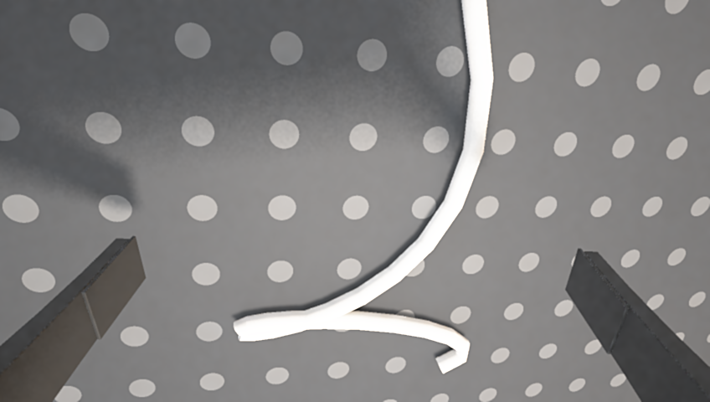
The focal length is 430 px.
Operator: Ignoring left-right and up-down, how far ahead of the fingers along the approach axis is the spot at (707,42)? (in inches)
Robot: 2.6 inches ahead.
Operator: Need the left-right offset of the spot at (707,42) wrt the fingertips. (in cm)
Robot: 11.9 centimetres to the right, approximately.
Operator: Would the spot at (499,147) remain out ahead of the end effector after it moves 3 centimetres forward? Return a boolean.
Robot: true
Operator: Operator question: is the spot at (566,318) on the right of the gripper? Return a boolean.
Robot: true
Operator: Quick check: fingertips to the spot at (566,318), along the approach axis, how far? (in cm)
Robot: The spot at (566,318) is 5.8 centimetres ahead.
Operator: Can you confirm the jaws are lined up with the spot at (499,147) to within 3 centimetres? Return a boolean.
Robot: false
